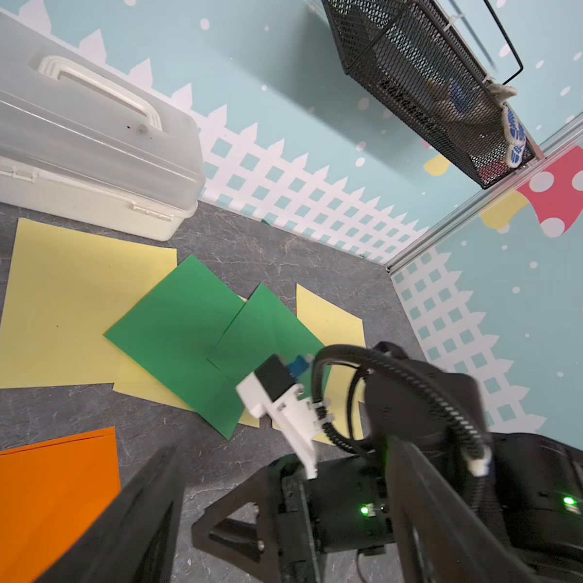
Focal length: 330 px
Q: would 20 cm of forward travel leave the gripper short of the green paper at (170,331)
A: Yes
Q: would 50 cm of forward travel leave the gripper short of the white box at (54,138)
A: No
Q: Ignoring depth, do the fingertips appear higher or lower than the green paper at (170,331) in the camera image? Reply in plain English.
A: In the camera image, the fingertips appear lower than the green paper at (170,331).
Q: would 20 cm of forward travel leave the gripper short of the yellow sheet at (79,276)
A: Yes
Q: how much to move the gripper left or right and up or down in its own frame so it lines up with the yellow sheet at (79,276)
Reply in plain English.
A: The gripper should go 24.2 cm to the left and 8.2 cm down.
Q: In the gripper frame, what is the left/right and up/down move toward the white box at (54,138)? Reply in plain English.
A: To center the white box at (54,138) on the tool axis, the gripper moves 23.0 cm to the left and 6.2 cm up.
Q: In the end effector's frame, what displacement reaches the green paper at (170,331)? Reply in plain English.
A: The hand-frame displacement from the fingertips to the green paper at (170,331) is 14.4 cm to the left, 15.8 cm down and 29.3 cm forward.
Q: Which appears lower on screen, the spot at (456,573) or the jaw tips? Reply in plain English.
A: In the frame, the spot at (456,573) appears lower than the jaw tips.
